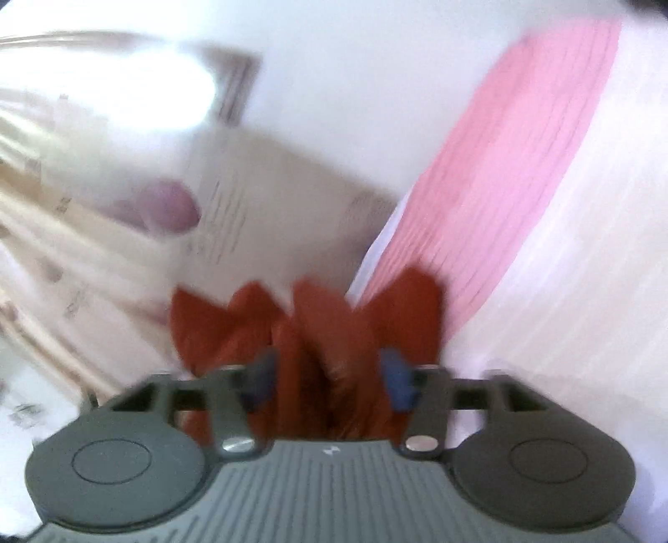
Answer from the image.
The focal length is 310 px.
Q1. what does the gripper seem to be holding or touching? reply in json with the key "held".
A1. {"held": "a crumpled reddish-brown item, maybe cloth"}

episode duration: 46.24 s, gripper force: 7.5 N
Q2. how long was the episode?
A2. 46.24 s

Q3. Is distance camera to pixel column 193, row 105 smaller than 500 mm?
A3. Yes.

Q4. From where this photo was taken, how far away is the printed cream curtain at column 250, row 218 in mm? Roughly is fine. Use a full sentence.
A4. The image puts the printed cream curtain at column 250, row 218 at a depth of 442 mm.

Q5. Is it pixel column 274, row 99 or pixel column 494, row 466 that's farther from the camera? Use a full sentence.
A5. Between pixel column 494, row 466 and pixel column 274, row 99, the one that lies farther from the camera is pixel column 274, row 99.

Q6. What is the true 3D distance from the printed cream curtain at column 250, row 218 to pixel column 274, row 99 in mm? Roughly is fine. Use a full sentence.
A6. The printed cream curtain at column 250, row 218 and pixel column 274, row 99 are 175 mm apart.

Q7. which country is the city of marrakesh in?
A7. morocco

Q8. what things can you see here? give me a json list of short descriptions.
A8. ["grey and black gripper", "crumpled reddish-brown object", "white surface with a pink stripe", "cream printed fabric", "bright light"]

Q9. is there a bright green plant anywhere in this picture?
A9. no, there's no green plant in view.

